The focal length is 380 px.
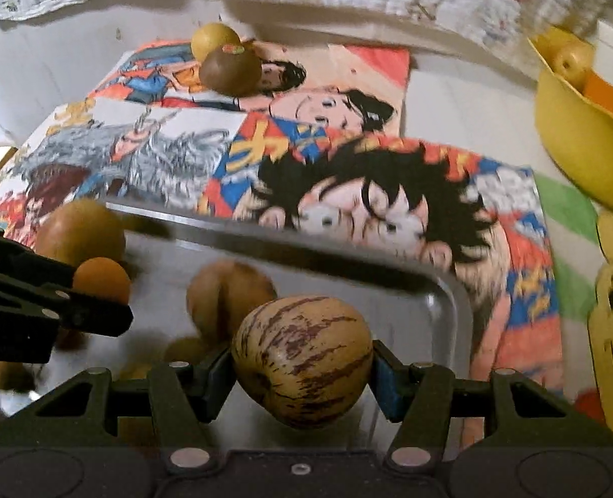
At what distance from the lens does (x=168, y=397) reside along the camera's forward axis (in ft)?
0.248

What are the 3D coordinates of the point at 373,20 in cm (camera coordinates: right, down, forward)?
(7.4, -25.1, 35.6)

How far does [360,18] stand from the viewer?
14.09 inches

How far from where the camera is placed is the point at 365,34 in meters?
0.374

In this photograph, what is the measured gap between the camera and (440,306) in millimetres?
218

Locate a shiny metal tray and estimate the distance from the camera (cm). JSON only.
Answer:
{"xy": [442, 308], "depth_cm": 21.6}

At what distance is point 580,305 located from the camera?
215mm

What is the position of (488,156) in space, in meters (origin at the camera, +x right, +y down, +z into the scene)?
(0.167, -0.086, 0.309)

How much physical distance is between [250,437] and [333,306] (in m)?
0.104

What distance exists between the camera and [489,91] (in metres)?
0.371

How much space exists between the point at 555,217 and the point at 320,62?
1.004 feet

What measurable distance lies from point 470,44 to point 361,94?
0.144 meters

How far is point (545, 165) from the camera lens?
0.996 feet

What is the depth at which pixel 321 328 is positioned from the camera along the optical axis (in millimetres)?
115

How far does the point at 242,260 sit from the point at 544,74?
302 mm

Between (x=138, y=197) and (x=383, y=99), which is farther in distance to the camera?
(x=383, y=99)

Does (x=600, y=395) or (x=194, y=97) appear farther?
(x=194, y=97)

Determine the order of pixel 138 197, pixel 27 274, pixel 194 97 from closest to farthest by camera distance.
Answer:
pixel 27 274
pixel 138 197
pixel 194 97
